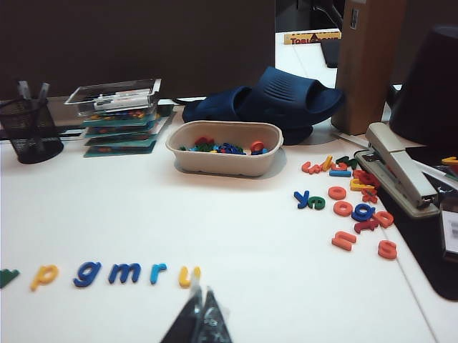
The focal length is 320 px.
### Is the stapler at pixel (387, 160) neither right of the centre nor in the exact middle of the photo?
no

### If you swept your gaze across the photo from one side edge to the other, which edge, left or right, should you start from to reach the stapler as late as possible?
left

